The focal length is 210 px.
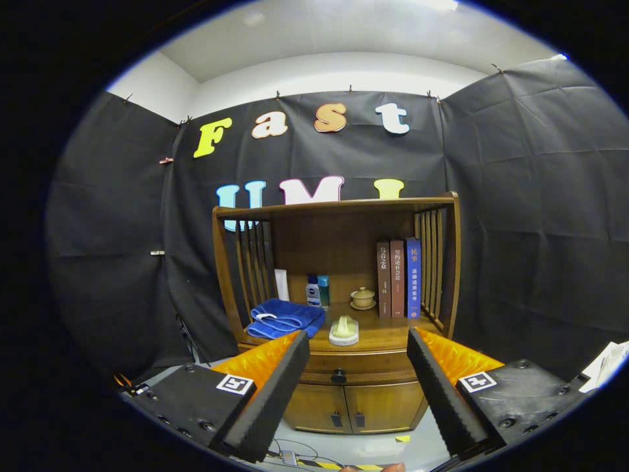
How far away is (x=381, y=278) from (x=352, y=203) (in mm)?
292

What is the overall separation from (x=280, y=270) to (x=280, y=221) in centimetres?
21.3

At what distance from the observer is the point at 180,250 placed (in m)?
1.229

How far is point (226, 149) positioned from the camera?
1236mm

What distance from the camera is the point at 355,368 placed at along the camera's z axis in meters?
0.410

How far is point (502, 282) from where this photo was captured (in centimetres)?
65.8

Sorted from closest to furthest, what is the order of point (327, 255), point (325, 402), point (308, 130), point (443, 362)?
point (443, 362) → point (325, 402) → point (327, 255) → point (308, 130)

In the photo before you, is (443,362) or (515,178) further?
(515,178)

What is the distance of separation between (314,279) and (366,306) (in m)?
0.208

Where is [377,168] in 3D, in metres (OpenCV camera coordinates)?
(0.338, -0.441, 1.111)

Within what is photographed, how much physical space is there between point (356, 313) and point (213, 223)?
1.723 feet

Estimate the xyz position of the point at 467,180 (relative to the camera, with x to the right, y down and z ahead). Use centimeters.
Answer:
(80.8, -36.5, 91.3)

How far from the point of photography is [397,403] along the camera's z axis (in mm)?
367

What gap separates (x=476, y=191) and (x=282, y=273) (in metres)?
1.026

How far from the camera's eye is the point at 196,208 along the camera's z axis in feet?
3.998

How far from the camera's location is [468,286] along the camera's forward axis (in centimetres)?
88.6

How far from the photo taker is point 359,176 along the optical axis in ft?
3.668

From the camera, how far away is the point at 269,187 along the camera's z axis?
117.6 centimetres

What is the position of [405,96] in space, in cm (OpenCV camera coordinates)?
(59.9, -121.8, 116.9)

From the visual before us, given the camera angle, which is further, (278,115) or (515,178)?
(278,115)

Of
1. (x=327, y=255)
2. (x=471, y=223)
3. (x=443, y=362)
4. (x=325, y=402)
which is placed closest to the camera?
(x=443, y=362)

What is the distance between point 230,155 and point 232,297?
110.2cm

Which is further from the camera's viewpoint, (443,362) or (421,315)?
(421,315)
